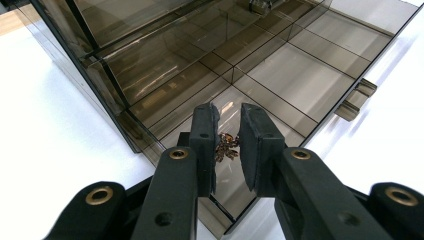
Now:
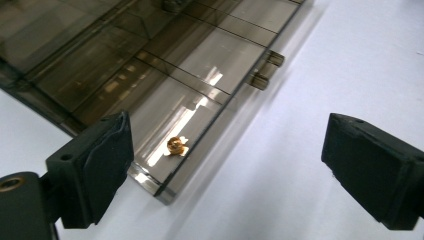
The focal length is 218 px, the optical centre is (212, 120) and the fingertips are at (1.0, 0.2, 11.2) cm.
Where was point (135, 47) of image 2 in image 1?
[212, 45]
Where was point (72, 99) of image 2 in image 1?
[135, 90]
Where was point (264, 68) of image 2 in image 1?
[352, 96]
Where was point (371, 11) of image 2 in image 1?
out of view
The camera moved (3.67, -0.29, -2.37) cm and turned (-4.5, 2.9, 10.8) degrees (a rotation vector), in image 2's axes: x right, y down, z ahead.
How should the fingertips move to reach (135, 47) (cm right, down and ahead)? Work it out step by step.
Same point in image 1: (212, 45)
Lens distortion: small
With the camera's turn undone = (212, 45) rotated by (4.5, -2.9, -10.8) degrees = (185, 28)
Parallax in x = 185 − 135 = 50 px
Pixels from centre = 185 − 212 = -27 px
Depth = (focal length × move right − pixels from centre × move ahead) ÷ parallax = (218 × 3.67 − (-27) × (-2.37)) ÷ 50 = (800.06 − 63.99) ÷ 50 = 736.07 ÷ 50 = 14.7 cm
Right of the camera = (x − centre x) × depth ÷ focal length = (135 − 212) × 14.7 ÷ 218 = -5.2 cm
Down from the camera = (y − centre y) × depth ÷ focal length = (47 − 120) × 14.7 ÷ 218 = -4.9 cm
From the fingertips = (right, down, depth) − fingertips = (-5.2, -4.9, 14.7) − (1.0, 0.2, 11.2) = (-6.2, -5.1, 3.5) cm
Would closing now pinch that exact spot? no
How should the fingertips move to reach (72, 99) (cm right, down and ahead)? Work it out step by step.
Same point in image 1: (135, 90)
Lens distortion: small
With the camera's turn undone = (135, 90) rotated by (4.5, -2.9, -10.8) degrees = (115, 88)
Parallax in x = 115 − 72 = 43 px
Pixels from centre = 115 − 212 = -97 px
Depth = (focal length × move right − pixels from centre × move ahead) ÷ parallax = (218 × 3.67 − (-97) × (-2.37)) ÷ 43 = (800.06 − 229.89) ÷ 43 = 570.17 ÷ 43 = 13.3 cm
Right of the camera = (x − centre x) × depth ÷ focal length = (72 − 212) × 13.3 ÷ 218 = -8.5 cm
Down from the camera = (y − centre y) × depth ÷ focal length = (99 − 120) × 13.3 ÷ 218 = -1.3 cm
From the fingertips = (right, down, depth) − fingertips = (-8.5, -1.3, 13.3) − (1.0, 0.2, 11.2) = (-9.5, -1.5, 2.1) cm
Would closing now pinch that exact spot? no
